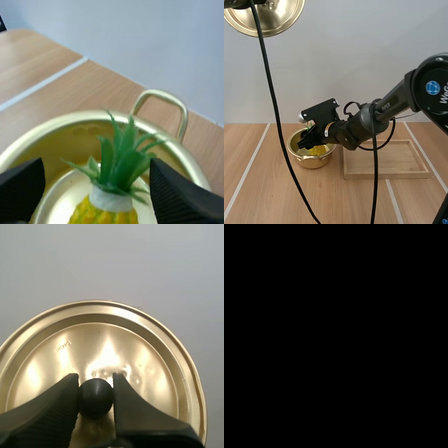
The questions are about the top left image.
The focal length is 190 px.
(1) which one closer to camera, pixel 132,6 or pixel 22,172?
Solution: Pixel 22,172, it seems.
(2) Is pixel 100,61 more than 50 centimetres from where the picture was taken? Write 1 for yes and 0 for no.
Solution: 0
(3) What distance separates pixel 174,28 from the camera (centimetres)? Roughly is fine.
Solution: Pixel 174,28 sits about 23 centimetres away.
